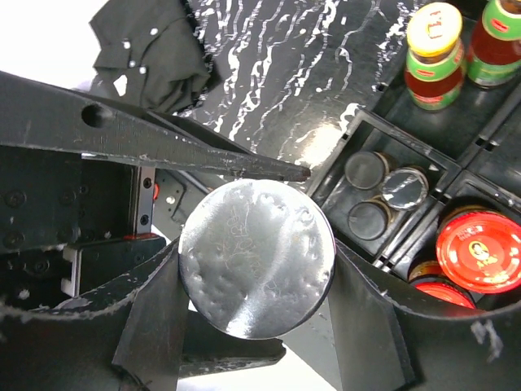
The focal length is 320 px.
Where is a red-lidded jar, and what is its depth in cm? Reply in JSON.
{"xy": [478, 244], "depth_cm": 25.4}
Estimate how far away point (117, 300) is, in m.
0.073
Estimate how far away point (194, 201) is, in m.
0.567
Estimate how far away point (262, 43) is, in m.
0.491
